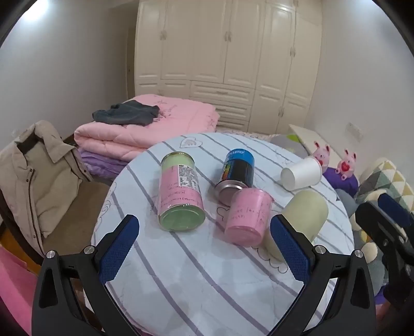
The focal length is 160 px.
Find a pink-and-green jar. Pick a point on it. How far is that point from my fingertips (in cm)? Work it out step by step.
Where the fingertips would meet: pixel (202, 211), depth ≈ 13.1 cm
Pink-and-green jar: pixel (181, 190), depth ≈ 20.6 cm
Ahead = object depth − fingertip depth = 20.6 − 13.1 = 7.5 cm
Right of the fingertips ≈ -2.8 cm
Down from the fingertips ≈ -0.7 cm
Total distance = √(ahead² + right² + down²) = √(7.5² + (-2.8)² + (-0.7)²) = 8.0 cm
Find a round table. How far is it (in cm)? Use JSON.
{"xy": [197, 292], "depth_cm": 15.0}
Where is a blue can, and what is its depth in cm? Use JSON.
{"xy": [236, 173], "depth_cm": 25.8}
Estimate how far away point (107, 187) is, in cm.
64.8
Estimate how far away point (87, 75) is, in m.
1.768
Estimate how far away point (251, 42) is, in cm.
132.9
